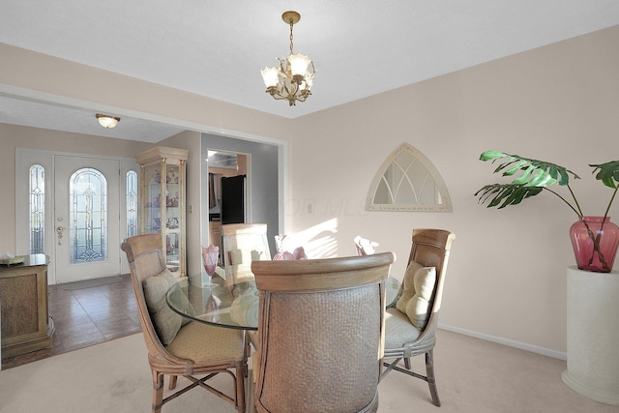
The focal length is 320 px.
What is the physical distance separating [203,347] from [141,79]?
8.68 ft

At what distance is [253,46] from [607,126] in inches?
107

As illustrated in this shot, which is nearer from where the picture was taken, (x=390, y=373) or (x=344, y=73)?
(x=390, y=373)

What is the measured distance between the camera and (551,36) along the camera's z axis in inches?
95.3

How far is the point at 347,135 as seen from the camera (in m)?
3.91

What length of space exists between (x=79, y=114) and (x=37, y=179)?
1.48 m

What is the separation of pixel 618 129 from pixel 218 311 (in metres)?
2.99

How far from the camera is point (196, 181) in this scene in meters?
4.88

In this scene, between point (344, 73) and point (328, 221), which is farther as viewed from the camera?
point (328, 221)

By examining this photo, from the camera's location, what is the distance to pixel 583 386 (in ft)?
6.72

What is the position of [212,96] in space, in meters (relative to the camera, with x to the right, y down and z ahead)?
(-1.10, -1.25, 3.59)

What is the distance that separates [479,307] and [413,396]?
1.28 metres

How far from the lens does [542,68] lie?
2576 mm

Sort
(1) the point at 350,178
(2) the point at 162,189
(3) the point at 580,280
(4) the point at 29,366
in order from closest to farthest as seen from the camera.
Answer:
1. (3) the point at 580,280
2. (4) the point at 29,366
3. (1) the point at 350,178
4. (2) the point at 162,189

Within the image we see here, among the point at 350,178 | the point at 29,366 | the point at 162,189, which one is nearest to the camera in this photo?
the point at 29,366

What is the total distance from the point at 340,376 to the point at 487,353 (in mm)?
2130

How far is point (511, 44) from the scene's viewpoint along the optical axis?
2529 mm

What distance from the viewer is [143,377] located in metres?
2.29

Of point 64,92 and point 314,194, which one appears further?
point 314,194

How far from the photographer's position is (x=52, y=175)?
195 inches

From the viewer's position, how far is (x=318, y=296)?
103cm

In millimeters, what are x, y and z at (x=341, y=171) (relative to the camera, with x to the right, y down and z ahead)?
(406, -436, 3973)

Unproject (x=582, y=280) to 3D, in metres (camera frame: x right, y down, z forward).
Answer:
(1.77, 0.48, 2.06)
